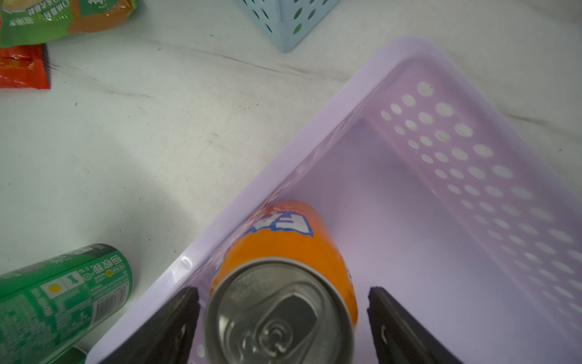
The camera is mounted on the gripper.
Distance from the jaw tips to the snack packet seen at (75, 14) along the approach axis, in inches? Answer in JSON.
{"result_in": 5.9}
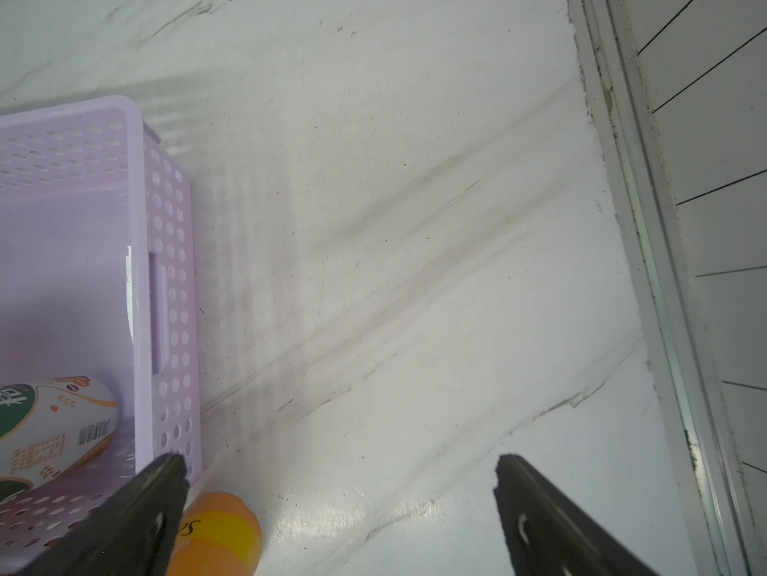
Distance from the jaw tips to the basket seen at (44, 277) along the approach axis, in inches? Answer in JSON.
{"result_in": 7.5}
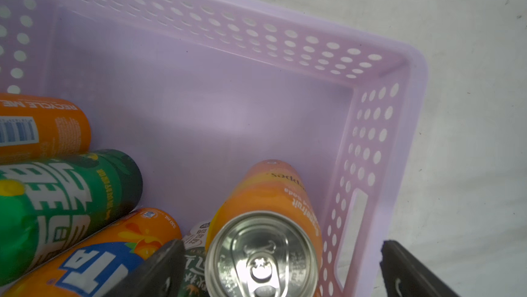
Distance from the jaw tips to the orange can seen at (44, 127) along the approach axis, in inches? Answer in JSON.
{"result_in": 3.3}
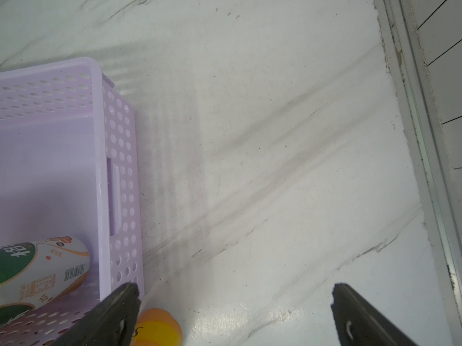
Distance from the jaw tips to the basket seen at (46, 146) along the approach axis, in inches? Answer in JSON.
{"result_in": 8.0}
